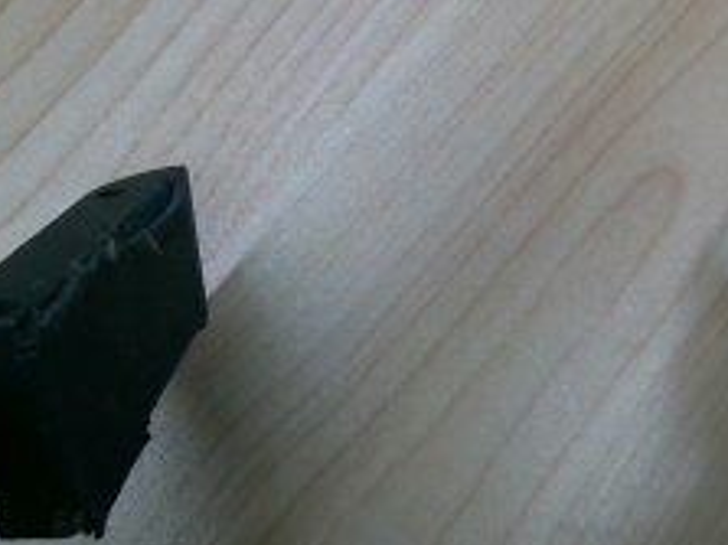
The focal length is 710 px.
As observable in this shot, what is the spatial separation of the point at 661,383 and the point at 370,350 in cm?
4.0

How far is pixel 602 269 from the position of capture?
0.10 m

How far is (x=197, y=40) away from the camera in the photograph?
0.399ft

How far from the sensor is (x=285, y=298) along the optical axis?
0.10 meters

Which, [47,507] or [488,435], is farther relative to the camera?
[488,435]

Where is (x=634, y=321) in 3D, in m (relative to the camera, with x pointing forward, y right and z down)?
(0.097, 0.038, 0.007)

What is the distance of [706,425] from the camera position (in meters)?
0.09

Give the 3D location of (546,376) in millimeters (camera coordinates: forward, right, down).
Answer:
(96, 25, 14)

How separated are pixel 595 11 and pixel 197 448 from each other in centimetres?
9.3

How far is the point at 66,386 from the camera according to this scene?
0.218 feet

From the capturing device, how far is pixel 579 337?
0.10 m

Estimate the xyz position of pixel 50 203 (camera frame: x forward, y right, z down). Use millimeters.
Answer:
(113, -47, -11)

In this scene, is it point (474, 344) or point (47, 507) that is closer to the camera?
point (47, 507)

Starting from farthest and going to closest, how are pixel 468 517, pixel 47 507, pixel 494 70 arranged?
pixel 494 70
pixel 468 517
pixel 47 507

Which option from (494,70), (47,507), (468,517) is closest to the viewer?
(47,507)

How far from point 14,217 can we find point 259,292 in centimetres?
4.0

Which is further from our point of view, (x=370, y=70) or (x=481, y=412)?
(x=370, y=70)

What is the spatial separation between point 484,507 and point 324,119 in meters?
0.06

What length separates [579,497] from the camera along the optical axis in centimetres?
9.0

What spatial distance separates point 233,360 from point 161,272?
0.02m

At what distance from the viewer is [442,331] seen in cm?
9.9

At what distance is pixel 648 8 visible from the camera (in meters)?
0.12
